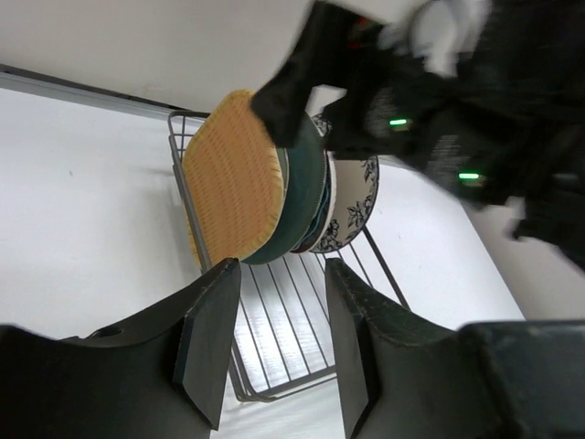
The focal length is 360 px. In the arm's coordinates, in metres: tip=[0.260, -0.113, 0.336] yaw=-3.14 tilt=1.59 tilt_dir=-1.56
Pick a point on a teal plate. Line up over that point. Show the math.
Teal plate: pixel (307, 157)
Going straight down, the gripper lands at: (164, 420)
Error right in the image ≈ 0.081 m
Error up in the image ≈ 0.255 m
Image right, in the arm's axes = (cos(yaw), sin(yaw)) = (cos(-3.14), sin(-3.14)) = (-1.000, -0.002)
Image up, in the arm's axes = (-sin(yaw), cos(yaw)) = (0.002, -1.000)
Move = error right · image right + error up · image up = 0.081 · (-1.000, -0.002) + 0.255 · (0.002, -1.000) = (-0.080, -0.255) m
Target = tip + move = (0.260, -0.113) + (-0.080, -0.255) = (0.180, -0.368) m
Length of the move = √((-0.080)² + (-0.255)²) = 0.267 m
Already lined up (within 0.02 m)? 0.267 ≥ 0.02, so no
